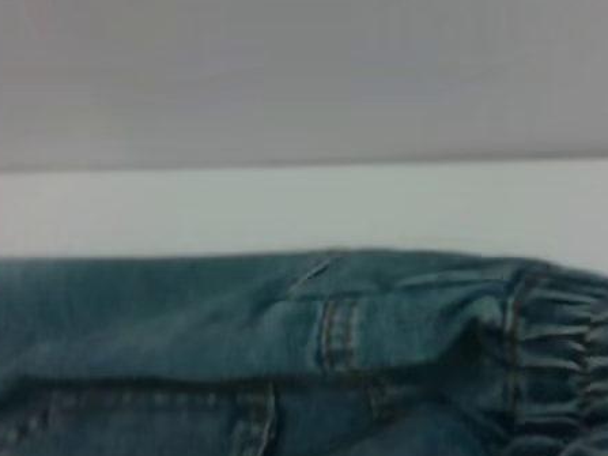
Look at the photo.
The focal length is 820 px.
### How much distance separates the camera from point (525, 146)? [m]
0.357

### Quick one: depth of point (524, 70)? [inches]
12.9

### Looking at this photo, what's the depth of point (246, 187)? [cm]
41.1

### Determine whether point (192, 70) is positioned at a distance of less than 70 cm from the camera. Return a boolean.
True

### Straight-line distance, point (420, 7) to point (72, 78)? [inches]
7.5

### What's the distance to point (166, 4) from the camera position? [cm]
36.3

